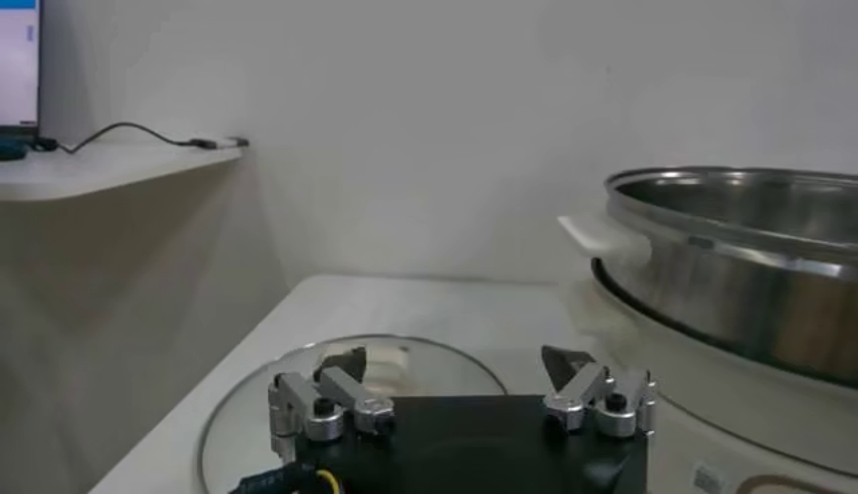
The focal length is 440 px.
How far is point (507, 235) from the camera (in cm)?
69.3
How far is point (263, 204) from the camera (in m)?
0.724
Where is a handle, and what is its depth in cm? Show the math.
Location: (609, 240)
Edge pixels: (564, 228), (651, 246)
Size in the image = √((651 - 564)² + (246 - 228)²) = 89 px
Real size ≈ 6.2 cm
Distance from the camera = focal length × real size / size in the image = 440 × 6.2 / 89 = 30.7 cm
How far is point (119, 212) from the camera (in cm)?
75.7
